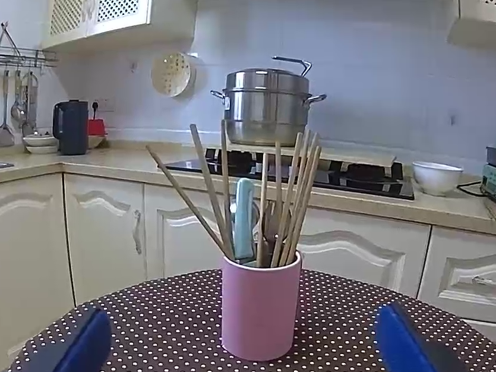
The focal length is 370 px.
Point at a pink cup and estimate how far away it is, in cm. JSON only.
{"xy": [261, 300], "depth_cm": 34.8}
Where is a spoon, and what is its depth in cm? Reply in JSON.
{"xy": [6, 136], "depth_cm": 147.3}
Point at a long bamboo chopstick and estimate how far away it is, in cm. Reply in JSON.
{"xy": [221, 219], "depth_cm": 38.7}
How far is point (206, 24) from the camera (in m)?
1.500
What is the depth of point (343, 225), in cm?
85.2
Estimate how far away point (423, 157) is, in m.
1.241
